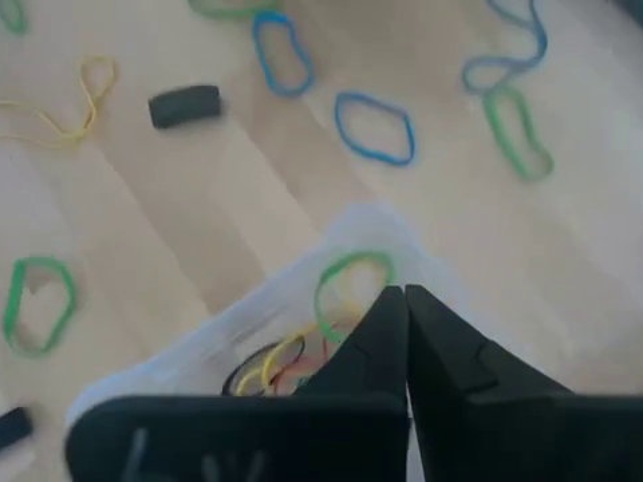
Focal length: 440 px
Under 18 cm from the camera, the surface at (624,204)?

no

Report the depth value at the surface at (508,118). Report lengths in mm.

309 mm

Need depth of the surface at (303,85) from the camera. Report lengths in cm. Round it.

33 cm

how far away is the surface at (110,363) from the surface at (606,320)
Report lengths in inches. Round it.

13 in

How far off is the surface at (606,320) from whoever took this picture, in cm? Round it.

28 cm

